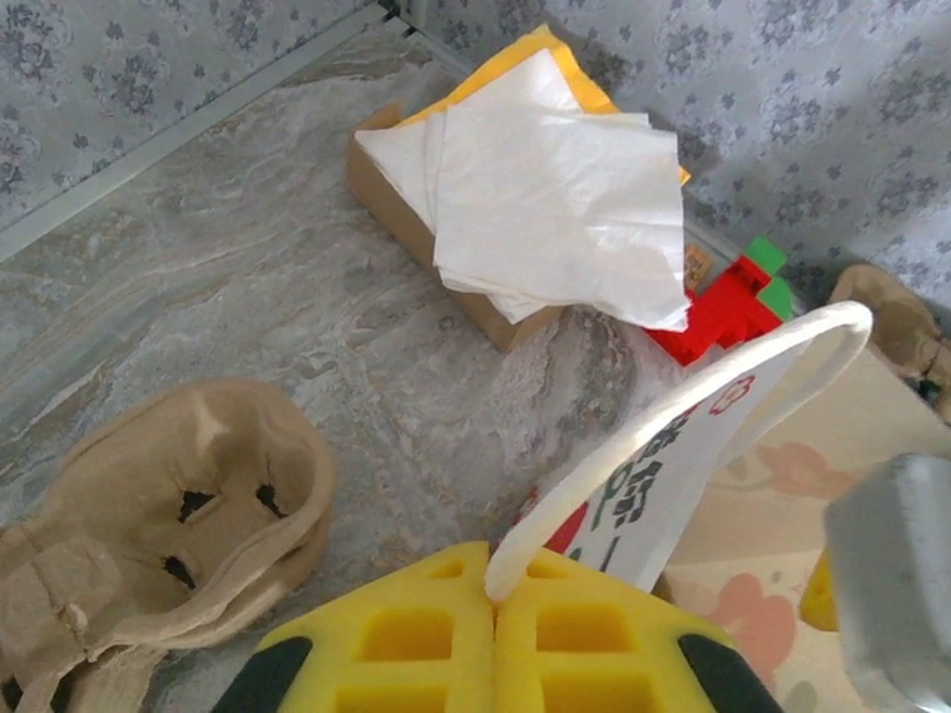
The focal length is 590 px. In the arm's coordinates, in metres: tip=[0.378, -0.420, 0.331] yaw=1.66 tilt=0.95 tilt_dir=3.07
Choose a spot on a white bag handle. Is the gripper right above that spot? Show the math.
White bag handle: at (526, 538)
Where the gripper would land: (490, 576)
Offset right in the picture ~ -0.001 m
Offset up in the picture ~ 0.001 m
Picture right, in the arm's axes = (cos(yaw), sin(yaw)) = (cos(1.66), sin(1.66)) = (-0.089, 0.996)
Picture up, in the arm's axes = (-sin(yaw), cos(yaw)) = (-0.996, -0.089)
Move = offset right * picture right + offset up * picture up = -0.001 * (-0.089, 0.996) + 0.001 * (-0.996, -0.089) = (-0.001, -0.001) m
Goal = tip + move = (0.378, -0.420) + (-0.001, -0.001) = (0.377, -0.421) m
Length of the move = sqrt((-0.001)**2 + (-0.001)**2) = 0.001 m
Lined up (within 0.02 m)? 0.001 < 0.02, so yes
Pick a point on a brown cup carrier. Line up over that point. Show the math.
Brown cup carrier: at (183, 519)
Where the gripper would land: (490, 576)
Offset right in the picture ~ -0.102 m
Offset up in the picture ~ 0.046 m
Picture right, in the arm's axes = (cos(yaw), sin(yaw)) = (cos(1.66), sin(1.66)) = (-0.089, 0.996)
Picture up, in the arm's axes = (-sin(yaw), cos(yaw)) = (-0.996, -0.089)
Move = offset right * picture right + offset up * picture up = -0.102 * (-0.089, 0.996) + 0.046 * (-0.996, -0.089) = (-0.037, -0.106) m
Goal = tip + move = (0.378, -0.420) + (-0.037, -0.106) = (0.341, -0.526) m
Length of the move = sqrt((-0.037)**2 + (-0.106)**2) = 0.112 m
Lined up before the move (within 0.02 m)? 0.112 >= 0.02, so no
